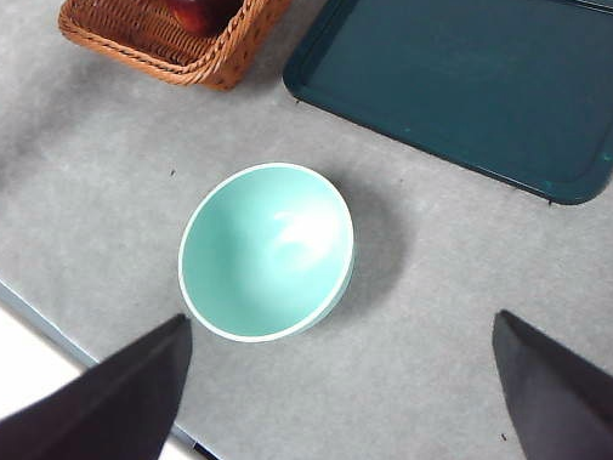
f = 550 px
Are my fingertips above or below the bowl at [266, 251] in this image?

Below

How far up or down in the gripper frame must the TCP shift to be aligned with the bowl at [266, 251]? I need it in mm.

110 millimeters down

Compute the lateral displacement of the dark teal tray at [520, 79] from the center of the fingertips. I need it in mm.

131 millimeters to the right

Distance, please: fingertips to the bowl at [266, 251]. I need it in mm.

Approx. 286 millimeters

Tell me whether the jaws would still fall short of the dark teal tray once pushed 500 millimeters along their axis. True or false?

False

